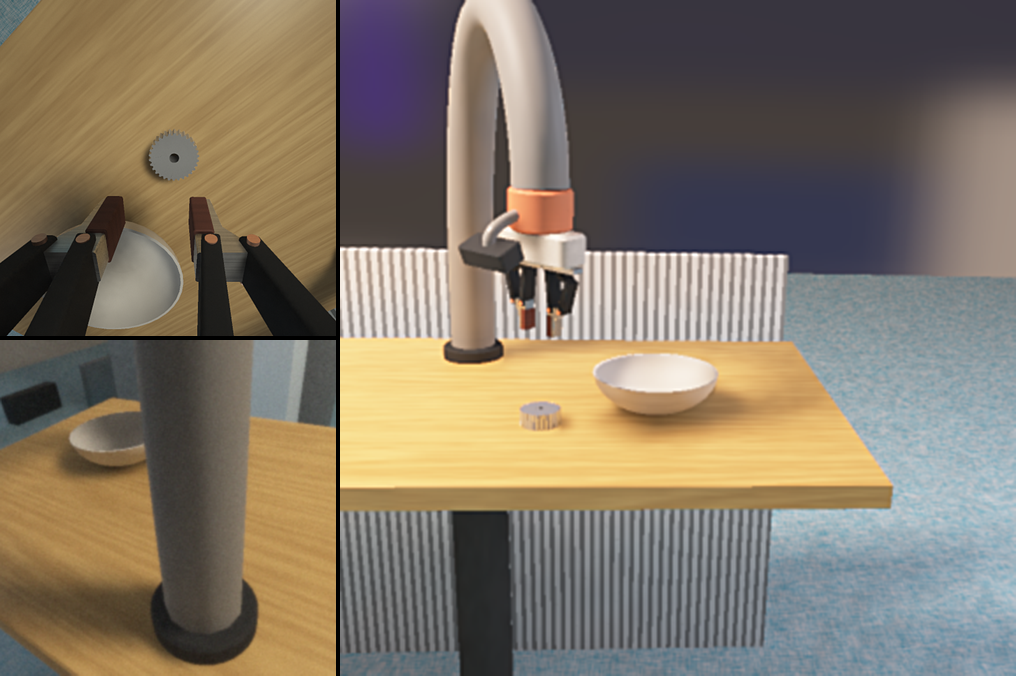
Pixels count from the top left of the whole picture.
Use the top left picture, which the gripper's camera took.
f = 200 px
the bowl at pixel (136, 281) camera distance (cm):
28.3
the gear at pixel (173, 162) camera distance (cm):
20.1
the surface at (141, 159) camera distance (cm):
22.2
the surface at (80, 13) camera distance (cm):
17.3
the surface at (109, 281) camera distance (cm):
28.5
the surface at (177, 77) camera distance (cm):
19.0
